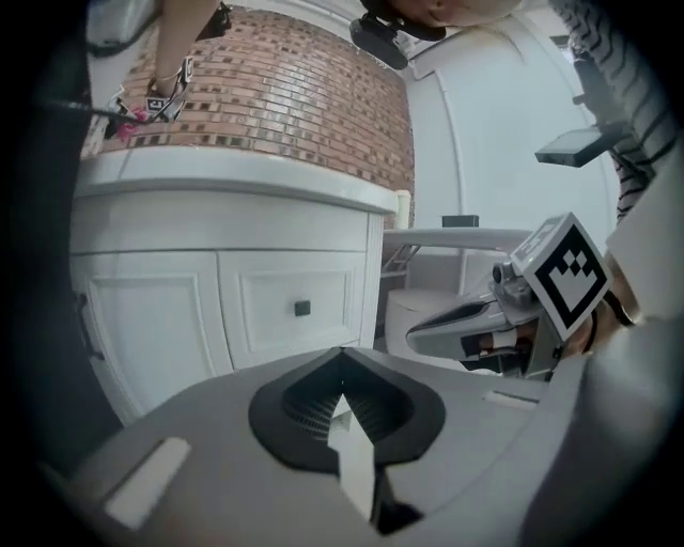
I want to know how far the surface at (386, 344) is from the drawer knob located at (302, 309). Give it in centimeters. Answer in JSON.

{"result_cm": 73.1}

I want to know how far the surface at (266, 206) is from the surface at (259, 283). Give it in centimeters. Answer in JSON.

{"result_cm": 12.6}

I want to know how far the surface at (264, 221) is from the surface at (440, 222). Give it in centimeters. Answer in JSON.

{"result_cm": 118.1}

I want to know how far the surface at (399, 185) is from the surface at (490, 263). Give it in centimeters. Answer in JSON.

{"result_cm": 79.5}

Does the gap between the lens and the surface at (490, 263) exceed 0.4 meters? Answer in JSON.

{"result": true}

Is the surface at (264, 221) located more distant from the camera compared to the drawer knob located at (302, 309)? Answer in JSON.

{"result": false}

